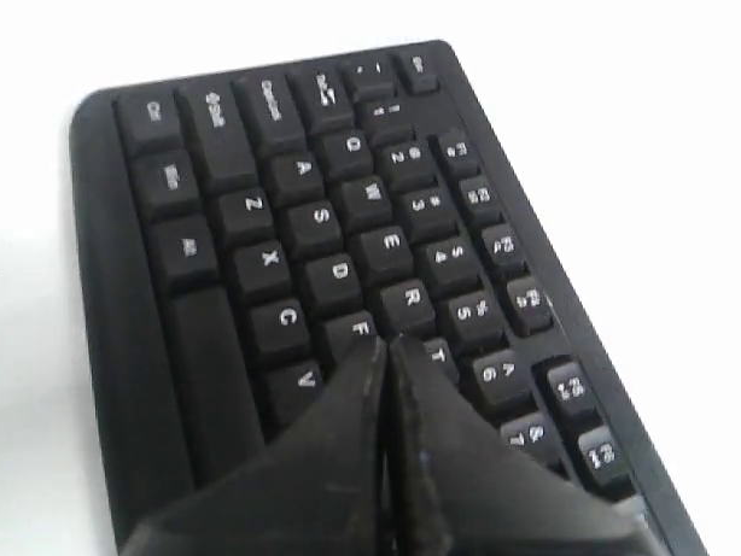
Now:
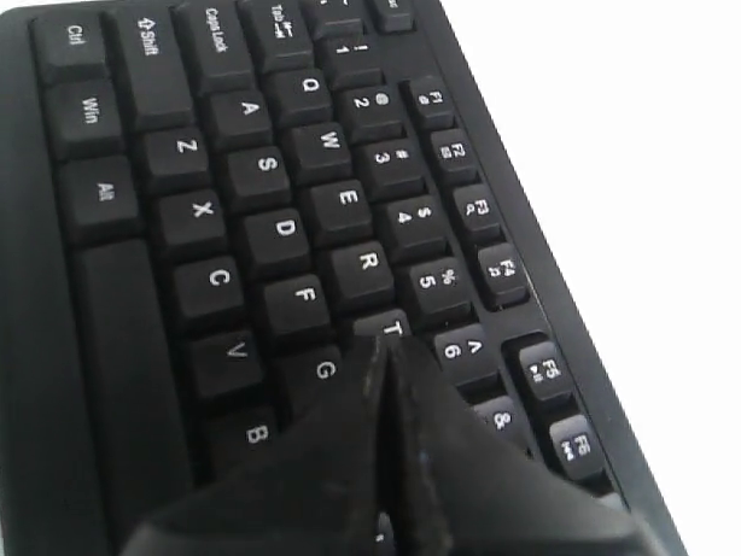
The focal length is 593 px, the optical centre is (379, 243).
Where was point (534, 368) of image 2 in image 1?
[561, 386]
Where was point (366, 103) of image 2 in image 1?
[401, 157]
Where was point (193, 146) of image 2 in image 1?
[259, 203]
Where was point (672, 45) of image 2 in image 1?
[671, 84]
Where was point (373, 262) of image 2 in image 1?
[416, 297]
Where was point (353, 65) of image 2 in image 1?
[388, 125]
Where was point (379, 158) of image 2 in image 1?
[416, 205]
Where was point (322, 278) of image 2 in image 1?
[374, 313]
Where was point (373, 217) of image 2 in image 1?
[414, 258]
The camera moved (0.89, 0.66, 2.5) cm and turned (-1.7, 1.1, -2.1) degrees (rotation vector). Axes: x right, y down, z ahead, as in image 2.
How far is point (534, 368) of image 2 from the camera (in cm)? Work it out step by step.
In image 1: (561, 386)
Lens distortion: small
Corrected for the turn = (561, 386) rotated by (1.7, -1.1, 2.1) degrees = (542, 373)
Shift in x = 542 - 534 = 8 px, too small to triangulate
Depth by eye ≈ 15.3 cm
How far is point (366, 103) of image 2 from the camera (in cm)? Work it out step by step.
In image 1: (401, 157)
Lens distortion: small
Corrected for the turn = (401, 157) rotated by (1.7, -1.1, 2.1) degrees = (393, 140)
Shift in y = 140 - 103 = 37 px
Pixels from centre = 140 - 243 = -103 px
Depth = (focal length × move down - pixels from centre × move ahead) / shift = (593 × 0.66 - (-103) × 2.5) / 37 = (391.38 - (-257.5)) / 37 = 648.88 / 37 = 17.5 cm
